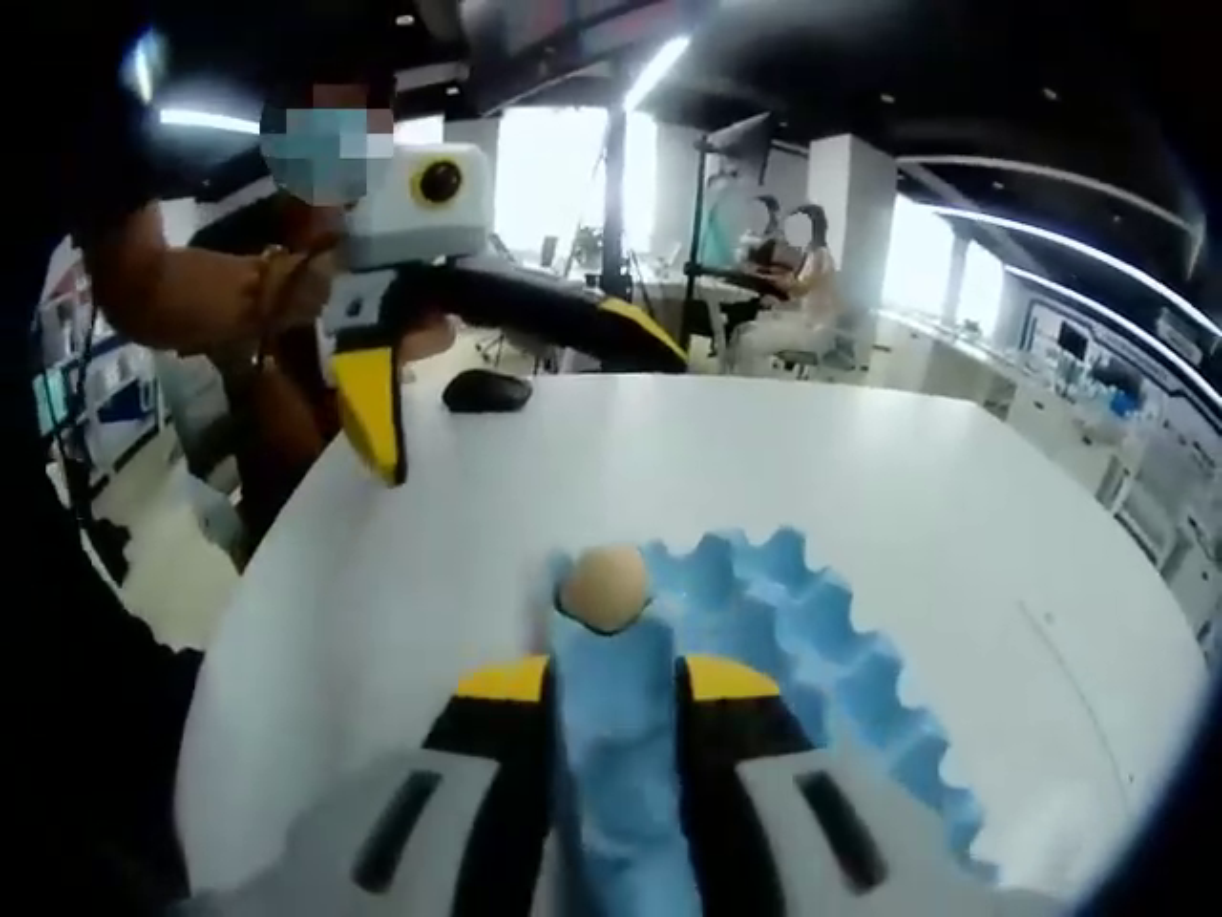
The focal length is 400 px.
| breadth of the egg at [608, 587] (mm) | 38 |
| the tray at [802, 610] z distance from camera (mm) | 175 |
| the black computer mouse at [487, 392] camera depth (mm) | 394 |
